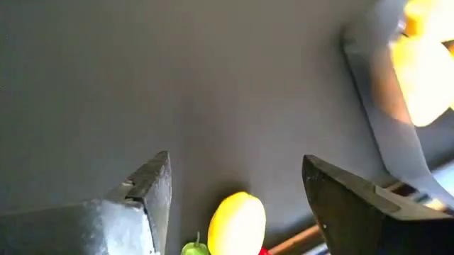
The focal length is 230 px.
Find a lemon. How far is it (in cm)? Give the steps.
Position in the image: (235, 223)
Edge pixels: (210, 223), (265, 223)
Size in the image = 265 - 210 = 55 px
Physical size: about 4.9 cm
Distance from the camera = focal length * physical size / size in the image = 230 * 4.9 / 55 = 20.5 cm
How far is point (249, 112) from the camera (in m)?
0.23
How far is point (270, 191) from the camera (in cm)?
23.9
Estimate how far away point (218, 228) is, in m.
0.20
